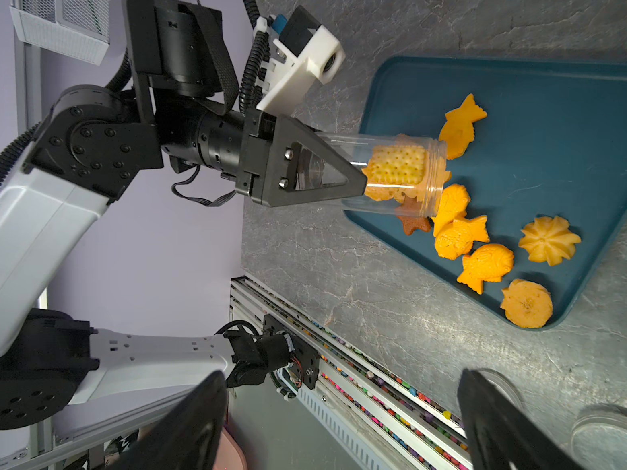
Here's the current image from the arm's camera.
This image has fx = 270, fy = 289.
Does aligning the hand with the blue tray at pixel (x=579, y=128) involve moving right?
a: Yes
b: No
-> a
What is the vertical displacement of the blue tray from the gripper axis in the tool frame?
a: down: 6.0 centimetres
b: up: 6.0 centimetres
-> b
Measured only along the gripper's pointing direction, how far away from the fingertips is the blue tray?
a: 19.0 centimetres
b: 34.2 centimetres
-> a
